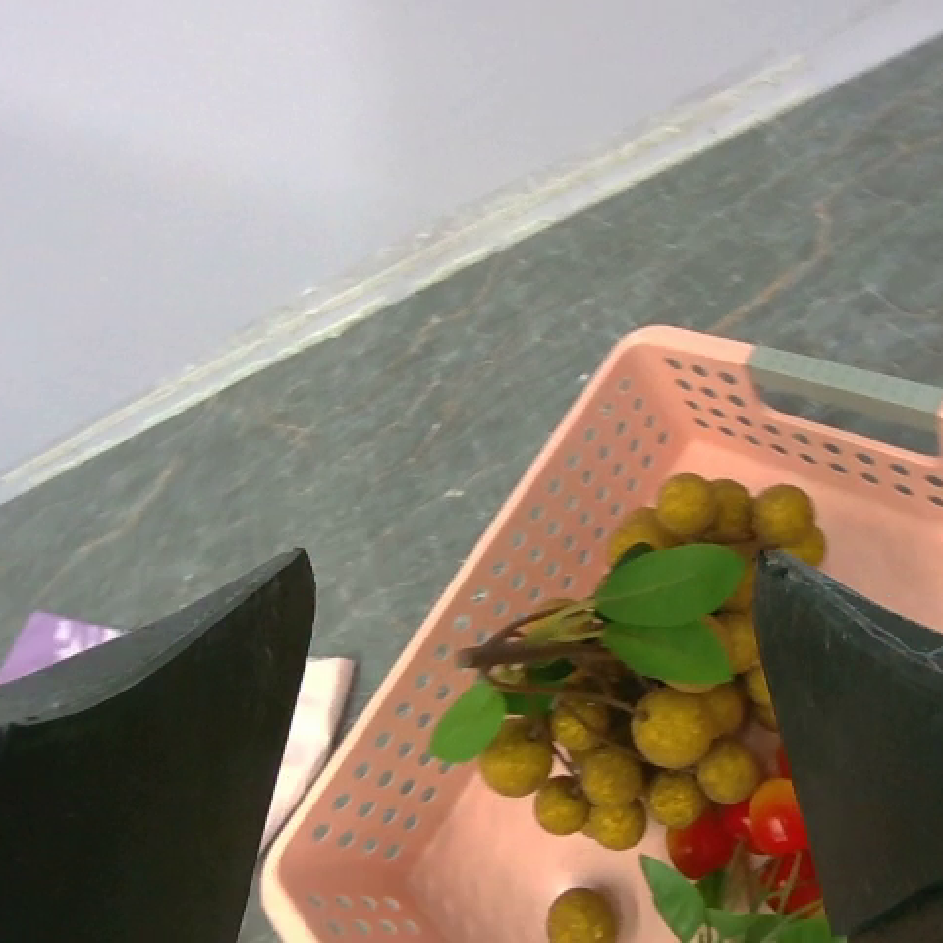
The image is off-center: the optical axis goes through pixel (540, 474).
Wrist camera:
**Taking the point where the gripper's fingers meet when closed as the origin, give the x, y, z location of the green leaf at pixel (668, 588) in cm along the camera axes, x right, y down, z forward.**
(4.0, 1.7, 8.1)

